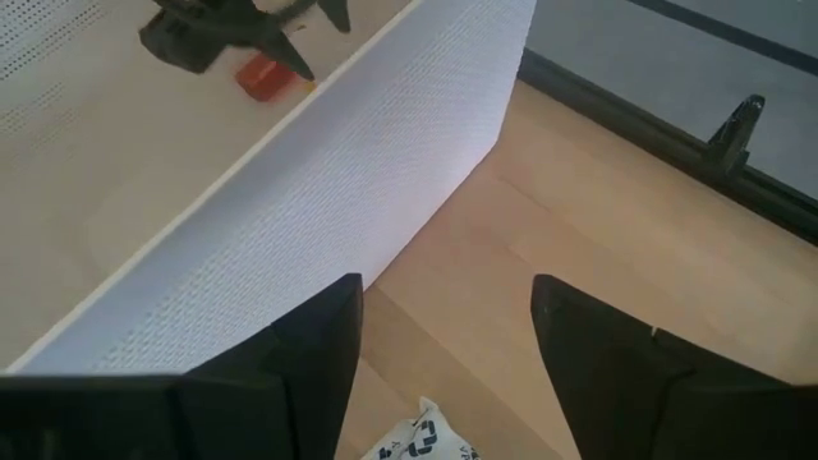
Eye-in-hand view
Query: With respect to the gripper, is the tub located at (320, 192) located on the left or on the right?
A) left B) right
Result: A)
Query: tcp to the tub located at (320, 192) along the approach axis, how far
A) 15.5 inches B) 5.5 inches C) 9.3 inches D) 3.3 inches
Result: D)
